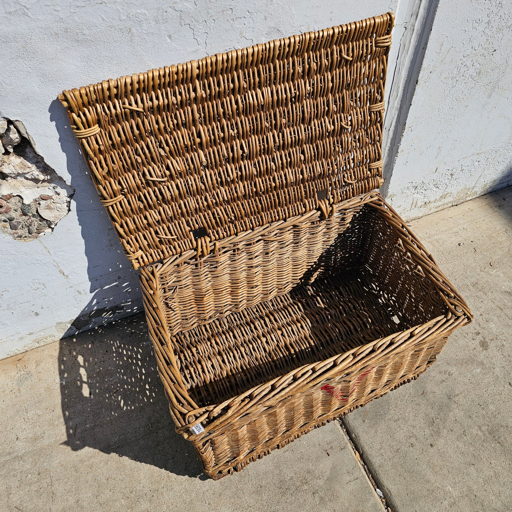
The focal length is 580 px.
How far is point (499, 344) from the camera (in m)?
1.53
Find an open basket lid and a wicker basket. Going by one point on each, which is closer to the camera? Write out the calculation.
Open basket lid: at (235, 138), depth: about 123.0 cm
Wicker basket: at (267, 235), depth: about 138.5 cm
Compare the depths: 123.0 < 138.5
Closer to the camera: open basket lid
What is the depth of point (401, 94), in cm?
145.0
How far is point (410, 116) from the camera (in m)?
1.50
